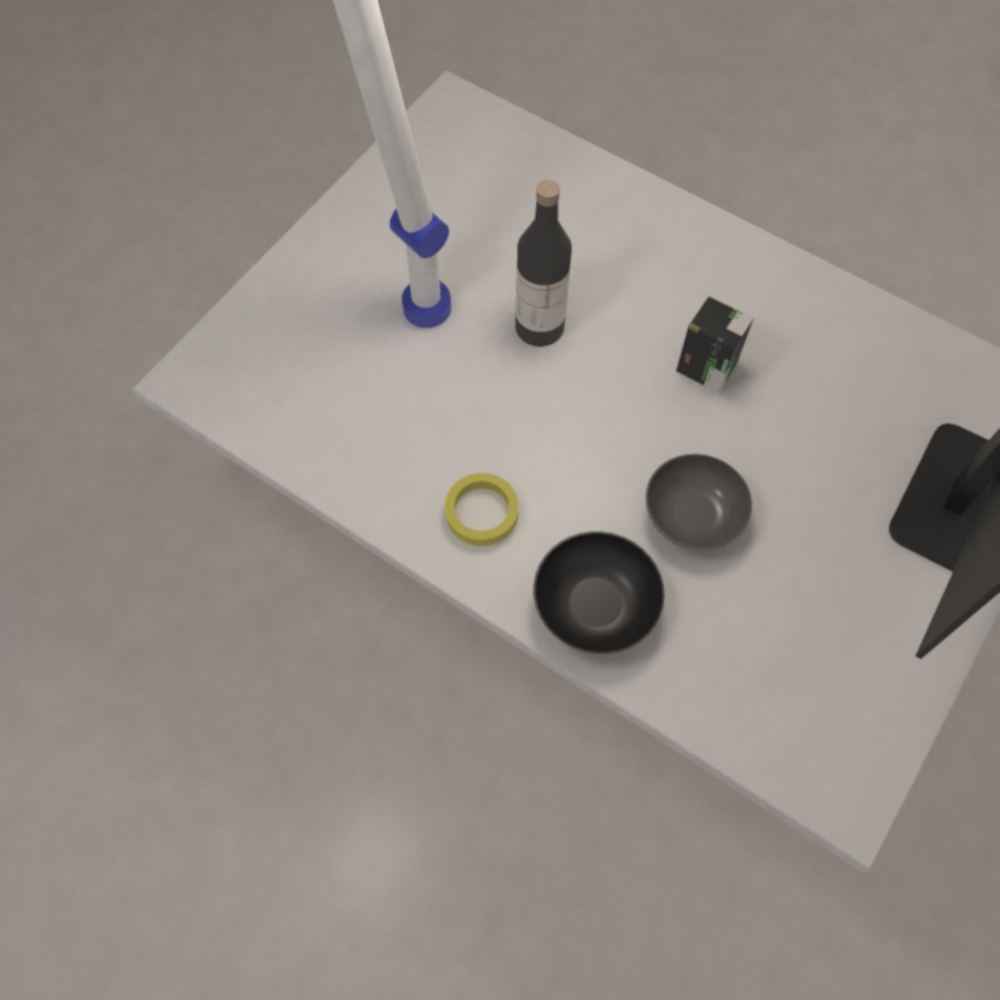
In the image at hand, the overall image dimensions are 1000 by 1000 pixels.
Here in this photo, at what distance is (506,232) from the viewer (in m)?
1.71

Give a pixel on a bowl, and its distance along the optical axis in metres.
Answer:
(598, 592), 1.432 metres

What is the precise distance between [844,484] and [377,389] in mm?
691

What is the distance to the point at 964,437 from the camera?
60.31 inches

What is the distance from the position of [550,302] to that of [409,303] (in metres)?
0.23

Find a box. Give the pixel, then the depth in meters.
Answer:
(713, 344), 1.488 meters

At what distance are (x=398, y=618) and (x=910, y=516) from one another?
101.4 cm

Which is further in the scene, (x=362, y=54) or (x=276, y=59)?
(x=276, y=59)

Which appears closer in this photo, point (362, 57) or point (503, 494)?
point (362, 57)

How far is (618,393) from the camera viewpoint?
1575mm

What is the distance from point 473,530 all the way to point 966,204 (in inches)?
70.21

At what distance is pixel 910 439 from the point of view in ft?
5.06

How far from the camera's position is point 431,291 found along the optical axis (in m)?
1.57

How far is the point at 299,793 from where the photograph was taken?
1950 millimetres

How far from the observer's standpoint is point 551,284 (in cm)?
147.6

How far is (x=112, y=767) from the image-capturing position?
6.462ft

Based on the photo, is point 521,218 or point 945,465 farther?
point 521,218

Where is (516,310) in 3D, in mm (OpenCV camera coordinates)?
(24, -281, 1575)

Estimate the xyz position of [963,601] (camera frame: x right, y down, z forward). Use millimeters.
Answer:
(514, 113, 1176)
